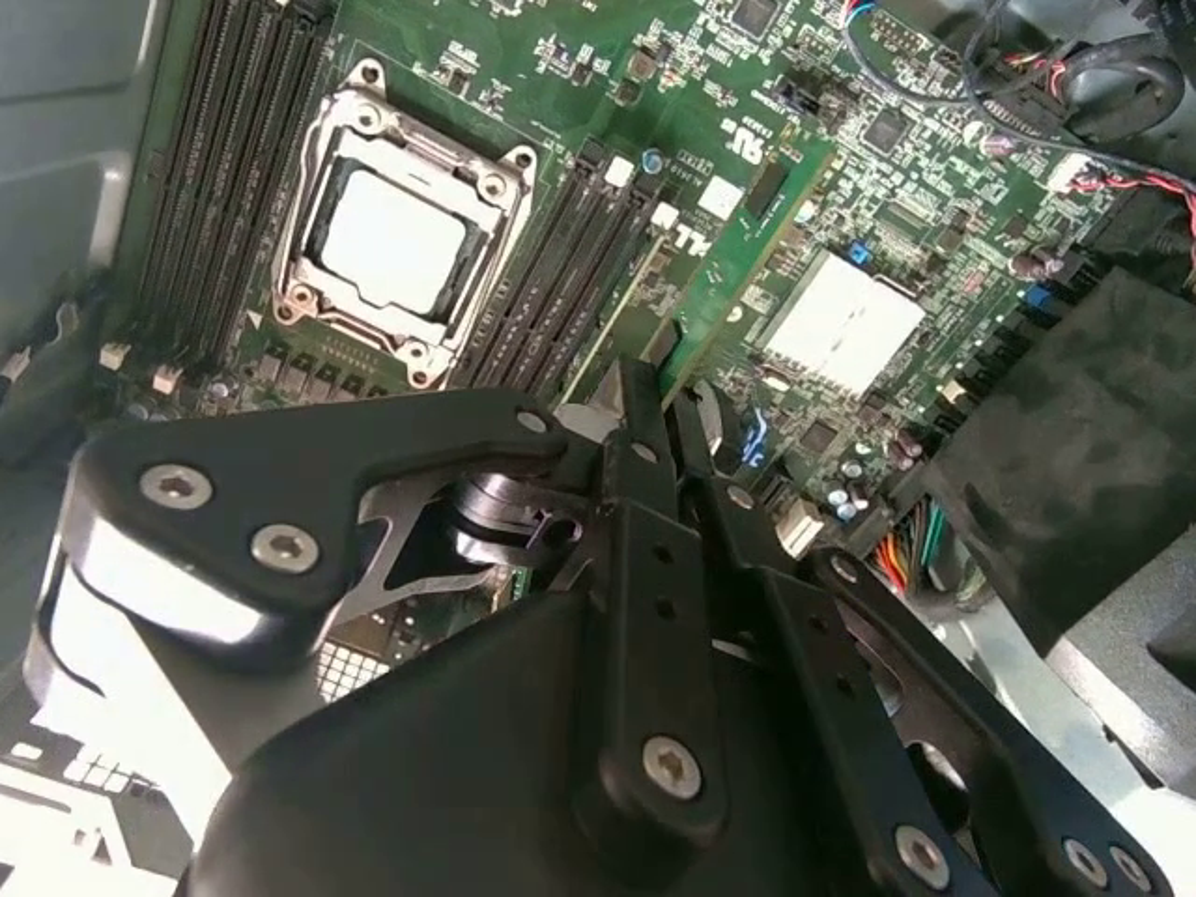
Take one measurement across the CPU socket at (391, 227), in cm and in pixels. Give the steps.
Actual size ≈ 8.2 cm
Edges: (341, 331), (438, 133)
Size in the image = sqrt((438 - 341)^2 + (331 - 133)^2) = 220 px
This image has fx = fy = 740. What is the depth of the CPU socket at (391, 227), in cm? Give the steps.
Distance = focal length * actual size / size in the image = 740 * 8.2 / 220 = 27.6 cm
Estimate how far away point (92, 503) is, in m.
0.069
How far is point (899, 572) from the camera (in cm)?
29.1
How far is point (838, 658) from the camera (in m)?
0.091
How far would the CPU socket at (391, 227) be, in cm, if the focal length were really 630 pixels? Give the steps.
Distance = focal length * actual size / size in the image = 630 * 8.2 / 220 = 23.5 cm
